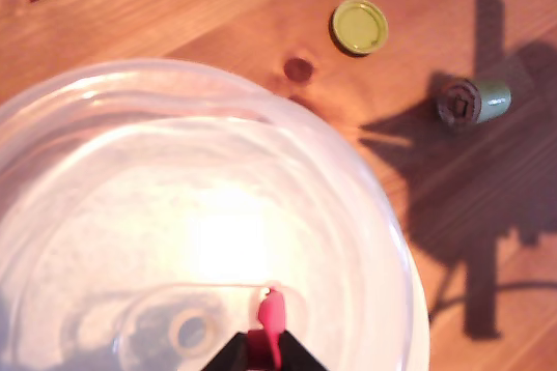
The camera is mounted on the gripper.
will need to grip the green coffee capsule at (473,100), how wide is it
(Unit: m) 0.022 metres
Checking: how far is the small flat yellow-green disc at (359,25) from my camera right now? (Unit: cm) 25.1 centimetres
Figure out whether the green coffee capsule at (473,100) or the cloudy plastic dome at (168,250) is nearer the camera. the cloudy plastic dome
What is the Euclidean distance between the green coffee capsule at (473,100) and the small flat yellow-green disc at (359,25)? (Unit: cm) 7.1 centimetres
